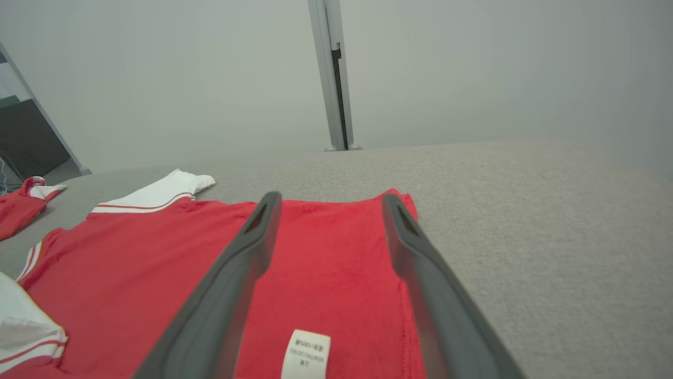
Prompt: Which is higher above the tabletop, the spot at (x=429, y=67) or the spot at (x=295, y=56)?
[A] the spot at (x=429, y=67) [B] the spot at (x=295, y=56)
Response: B

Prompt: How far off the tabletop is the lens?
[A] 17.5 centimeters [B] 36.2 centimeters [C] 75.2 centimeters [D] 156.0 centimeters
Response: A

